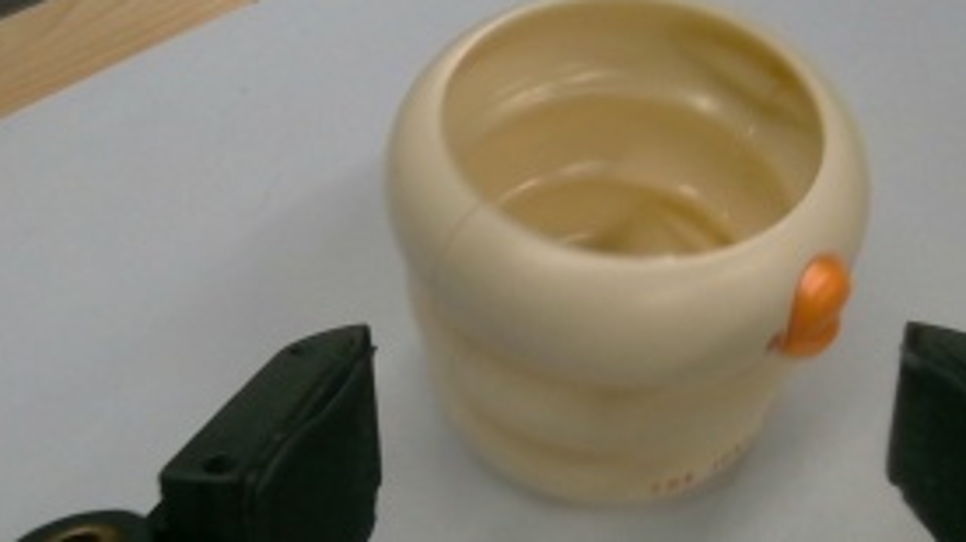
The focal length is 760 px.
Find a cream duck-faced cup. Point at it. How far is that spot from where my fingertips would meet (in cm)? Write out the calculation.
Where the fingertips would meet: at (619, 379), depth ≈ 11.4 cm
Cream duck-faced cup: at (628, 166), depth ≈ 19.7 cm
Forward = object depth − fingertip depth = 19.7 − 11.4 = 8.3 cm
Right of the fingertips ≈ 0.9 cm
Down from the fingertips ≈ -5.0 cm
Distance = √(forward² + right² + down²) = √(8.3² + 0.9² + (-5.0)²) = 9.7 cm
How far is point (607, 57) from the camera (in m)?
0.183
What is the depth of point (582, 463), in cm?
18.3
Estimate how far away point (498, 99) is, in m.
0.178
